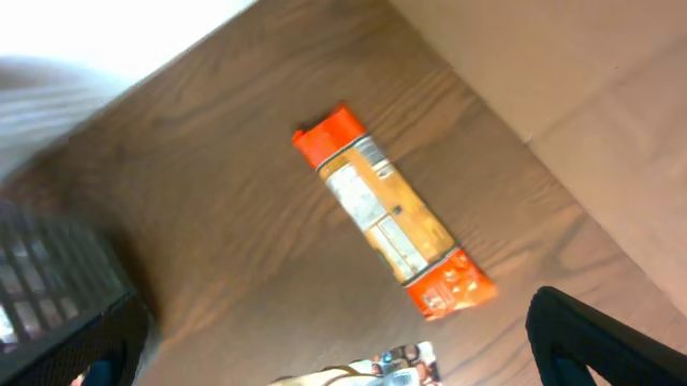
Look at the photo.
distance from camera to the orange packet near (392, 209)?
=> It's roughly 0.428 m from the lens.
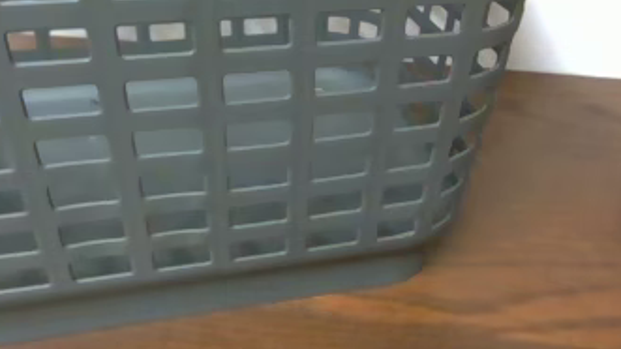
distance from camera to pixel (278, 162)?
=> It's roughly 0.274 m from the lens.
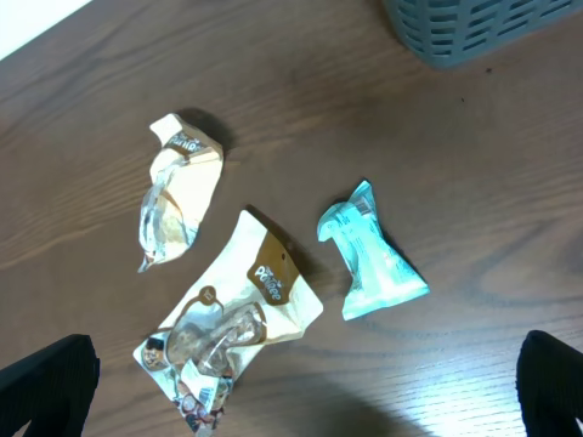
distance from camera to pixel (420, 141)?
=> It's roughly 0.419 m from the lens.
